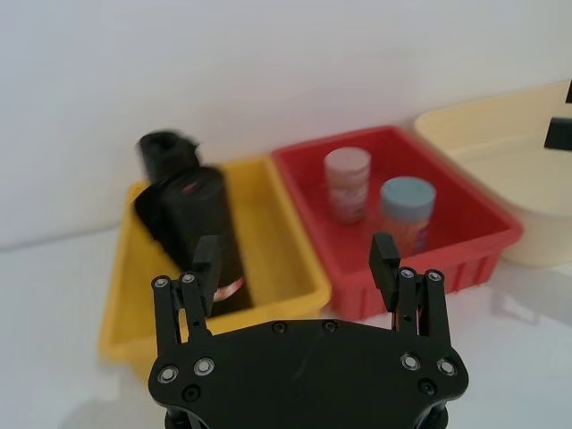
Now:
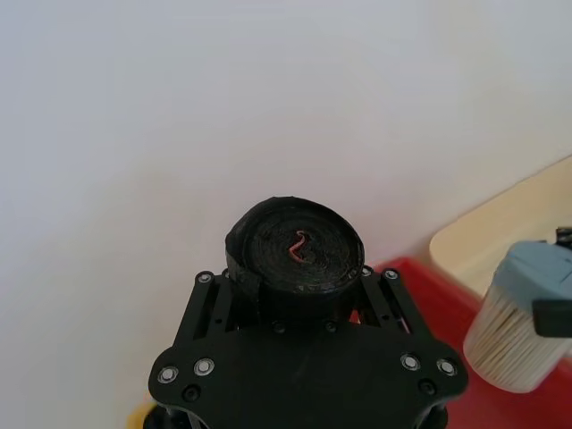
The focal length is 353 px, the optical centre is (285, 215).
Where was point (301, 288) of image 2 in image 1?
moved
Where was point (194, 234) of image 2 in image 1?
[218, 35]
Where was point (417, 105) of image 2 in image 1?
out of view
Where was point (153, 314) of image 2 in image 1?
[174, 96]
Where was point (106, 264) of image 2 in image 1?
[146, 35]
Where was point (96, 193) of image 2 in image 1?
out of view
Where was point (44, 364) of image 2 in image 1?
[89, 104]
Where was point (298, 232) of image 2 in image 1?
moved
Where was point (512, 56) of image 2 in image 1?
out of view
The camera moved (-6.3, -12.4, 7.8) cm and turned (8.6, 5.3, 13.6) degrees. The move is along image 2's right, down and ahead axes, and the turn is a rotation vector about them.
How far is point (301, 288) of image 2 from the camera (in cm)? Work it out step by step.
Match in image 1: it moved, so can't triangulate
Depth ≈ 11.7 cm
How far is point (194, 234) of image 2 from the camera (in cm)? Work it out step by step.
Match in image 1: (218, 35)
Lens distortion: small
Corrected for the turn = (218, 35) rotated by (-8.6, -5.3, -13.6) degrees = (155, 117)
Shift in y = 117 - 234 = -117 px
Pixels from centre = 117 - 215 = -98 px
Depth = (focal length * move down - pixels from centre * move ahead) / shift = (353 * (-12.4) - (-98) * 7.8) / (-117) = (-4377.2 - (-764.4)) / (-117) = -3612.8 / (-117) = 30.9 cm
